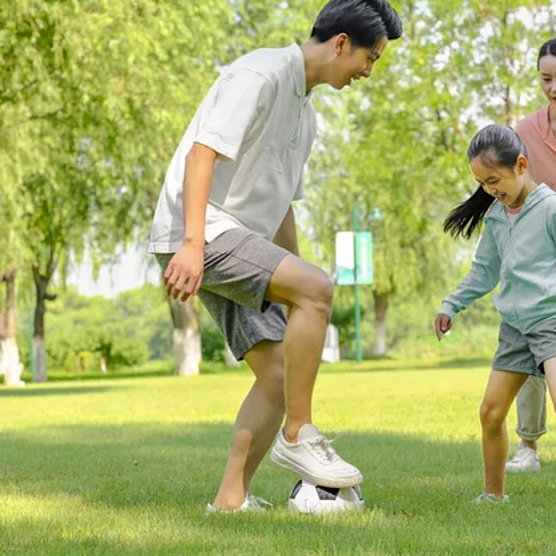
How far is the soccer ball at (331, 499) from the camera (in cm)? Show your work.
Endpoints: (289, 495), (364, 504)
Physical span ≈ 30.5 cm
Span in the image = √((364 − 289)² + (504 − 495)²) = 76 px
Focal length ≈ 1290 px
Depth = focal length × physical span / span in the image = 1290 × 30.5 / 76 = 517.7 cm
